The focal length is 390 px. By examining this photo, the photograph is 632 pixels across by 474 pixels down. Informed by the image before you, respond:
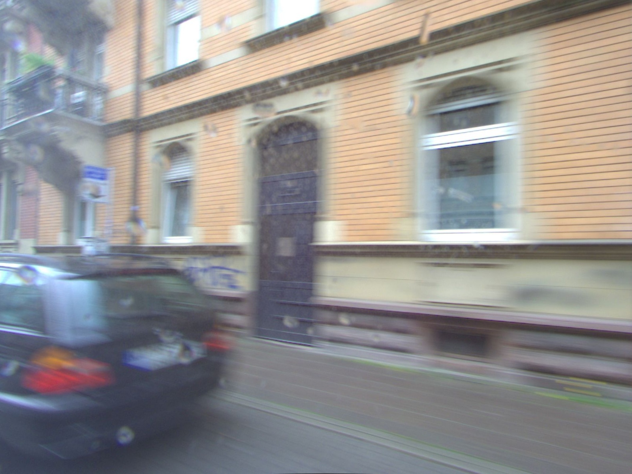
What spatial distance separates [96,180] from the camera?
27.1ft

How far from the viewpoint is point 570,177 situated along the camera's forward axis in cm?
423

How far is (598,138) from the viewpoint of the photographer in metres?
4.10

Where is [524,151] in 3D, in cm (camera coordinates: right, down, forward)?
(243, -95, 449)

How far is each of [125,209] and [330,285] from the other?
5416mm

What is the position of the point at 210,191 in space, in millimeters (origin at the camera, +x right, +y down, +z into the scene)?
(-1979, -815, 7331)

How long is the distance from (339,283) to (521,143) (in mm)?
2918

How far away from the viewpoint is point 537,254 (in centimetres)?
430

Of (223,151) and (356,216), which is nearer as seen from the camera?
(356,216)

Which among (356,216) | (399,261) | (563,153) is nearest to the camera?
(563,153)

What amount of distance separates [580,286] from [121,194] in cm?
859

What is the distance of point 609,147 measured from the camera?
161 inches

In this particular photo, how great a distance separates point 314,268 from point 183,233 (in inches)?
149

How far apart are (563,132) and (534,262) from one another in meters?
1.41

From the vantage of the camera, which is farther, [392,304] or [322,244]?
[322,244]

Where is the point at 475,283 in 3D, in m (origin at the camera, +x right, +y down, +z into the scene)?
(1.95, 0.54, 4.72)

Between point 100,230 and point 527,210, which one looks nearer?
point 527,210

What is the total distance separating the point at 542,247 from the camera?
420 centimetres

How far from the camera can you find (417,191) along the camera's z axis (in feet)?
17.1

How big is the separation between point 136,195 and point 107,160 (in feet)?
4.36

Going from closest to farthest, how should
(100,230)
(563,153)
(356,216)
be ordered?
1. (563,153)
2. (356,216)
3. (100,230)

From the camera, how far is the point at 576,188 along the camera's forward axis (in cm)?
419

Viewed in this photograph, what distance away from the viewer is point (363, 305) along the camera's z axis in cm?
534
